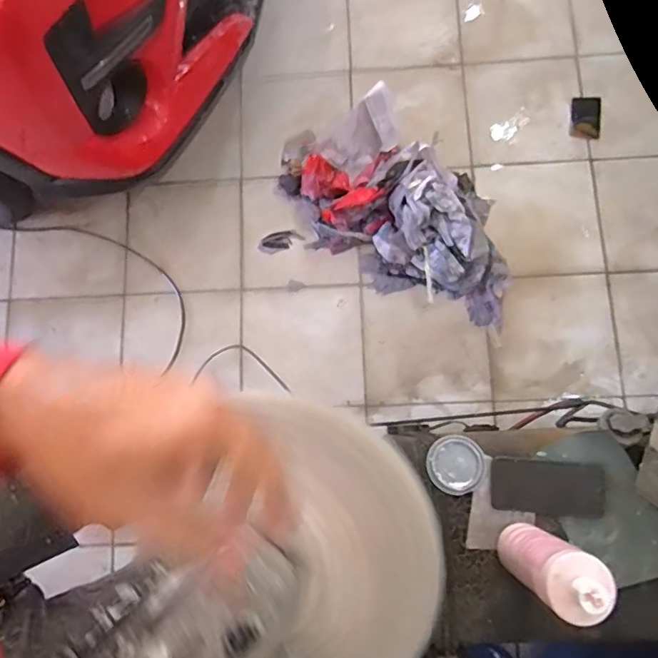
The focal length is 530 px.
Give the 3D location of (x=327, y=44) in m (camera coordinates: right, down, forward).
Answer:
(-0.003, -0.778, 1.446)

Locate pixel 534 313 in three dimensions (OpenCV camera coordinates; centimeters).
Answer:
(49.7, -3.7, 128.1)

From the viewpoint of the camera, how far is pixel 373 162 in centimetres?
124.0

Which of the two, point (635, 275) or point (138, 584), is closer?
point (138, 584)

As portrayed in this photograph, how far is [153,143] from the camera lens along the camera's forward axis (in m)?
0.99

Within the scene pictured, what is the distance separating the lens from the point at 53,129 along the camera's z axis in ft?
2.88

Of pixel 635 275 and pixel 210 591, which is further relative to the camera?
pixel 635 275

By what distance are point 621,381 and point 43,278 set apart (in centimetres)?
146.4

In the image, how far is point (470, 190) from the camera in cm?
132.6

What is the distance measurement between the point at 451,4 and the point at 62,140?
43.97 inches

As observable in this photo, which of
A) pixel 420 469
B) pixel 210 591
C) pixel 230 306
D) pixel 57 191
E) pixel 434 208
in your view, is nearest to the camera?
pixel 210 591

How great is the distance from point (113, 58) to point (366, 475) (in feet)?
2.57

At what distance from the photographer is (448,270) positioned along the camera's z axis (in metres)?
1.23

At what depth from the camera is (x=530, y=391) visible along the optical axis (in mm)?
1251

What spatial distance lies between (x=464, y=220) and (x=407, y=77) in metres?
0.50

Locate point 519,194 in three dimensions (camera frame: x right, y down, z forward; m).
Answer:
(0.481, -0.339, 1.331)

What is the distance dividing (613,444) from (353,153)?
0.81m

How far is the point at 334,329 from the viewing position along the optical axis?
4.242ft

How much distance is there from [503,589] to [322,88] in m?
1.26

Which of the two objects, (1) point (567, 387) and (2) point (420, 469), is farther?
(1) point (567, 387)

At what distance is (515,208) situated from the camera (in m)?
1.33

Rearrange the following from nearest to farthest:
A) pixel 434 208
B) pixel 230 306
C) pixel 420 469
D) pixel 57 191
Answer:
pixel 420 469
pixel 57 191
pixel 434 208
pixel 230 306

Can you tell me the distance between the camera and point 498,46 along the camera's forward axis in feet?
4.68
